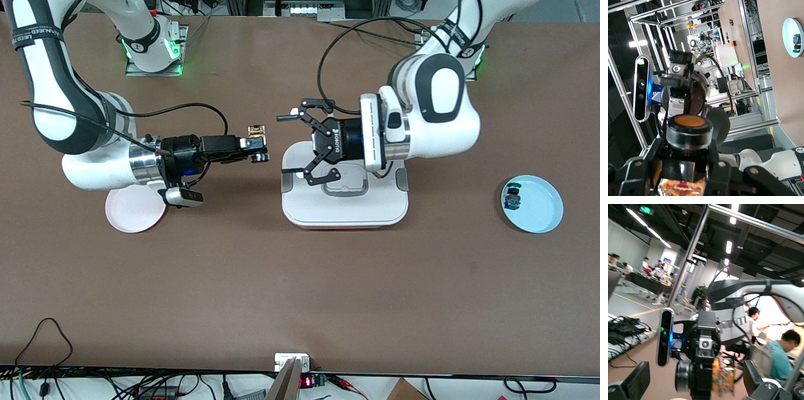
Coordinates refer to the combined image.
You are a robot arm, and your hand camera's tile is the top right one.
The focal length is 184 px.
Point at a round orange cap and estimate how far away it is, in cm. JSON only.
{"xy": [686, 121], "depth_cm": 14.4}
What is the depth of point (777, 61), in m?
1.181
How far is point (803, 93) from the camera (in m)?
0.927
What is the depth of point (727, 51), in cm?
276.9
